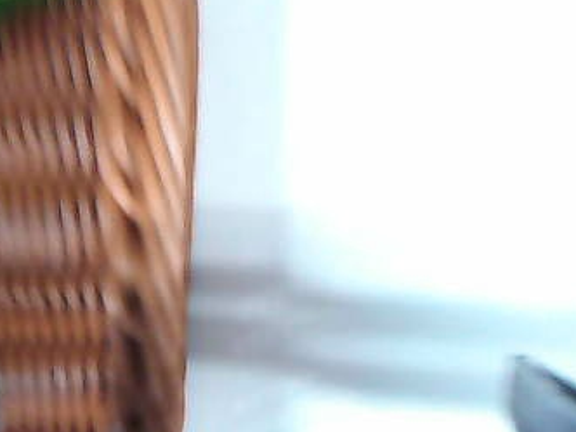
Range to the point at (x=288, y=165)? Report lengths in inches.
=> roughly 8.0 inches
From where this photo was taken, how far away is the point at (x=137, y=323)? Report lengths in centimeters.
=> roughly 15.2 centimeters
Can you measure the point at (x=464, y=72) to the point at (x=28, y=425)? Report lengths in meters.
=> roughly 0.145 meters
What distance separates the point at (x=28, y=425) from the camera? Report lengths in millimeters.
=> roughly 207 millimeters
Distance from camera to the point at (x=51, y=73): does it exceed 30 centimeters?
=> no
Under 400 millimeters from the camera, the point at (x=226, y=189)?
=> yes
